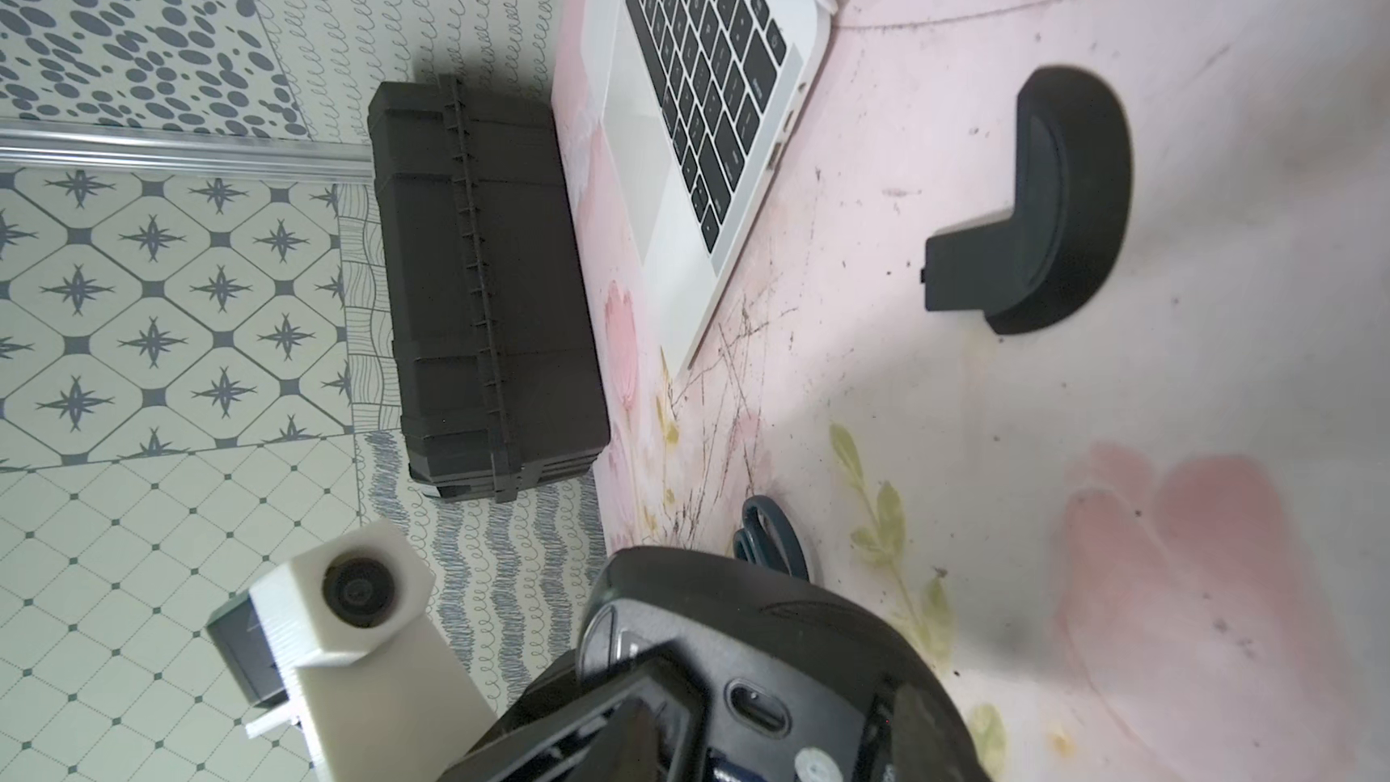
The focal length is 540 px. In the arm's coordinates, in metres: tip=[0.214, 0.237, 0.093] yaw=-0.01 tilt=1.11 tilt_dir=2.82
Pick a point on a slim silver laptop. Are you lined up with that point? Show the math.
Slim silver laptop: at (703, 18)
Where the gripper would land if lowered vertically: (863, 691)
Gap right in the image: about -0.186 m
Gap up in the image: about 0.190 m
Image right, in the arm's axes = (cos(yaw), sin(yaw)) = (cos(-0.01), sin(-0.01)) = (1.000, -0.010)
Image up, in the arm's axes = (-sin(yaw), cos(yaw)) = (0.010, 1.000)
Move = gap right * image right + gap up * image up = -0.186 * (1.000, -0.010) + 0.190 * (0.010, 1.000) = (-0.184, 0.192) m
New position = tip + move = (0.214, 0.237) + (-0.184, 0.192) = (0.030, 0.429) m
Distance to move = sqrt((-0.184)^2 + 0.192^2) = 0.266 m
Lined up (within 0.02 m)? 0.266 >= 0.02, so no
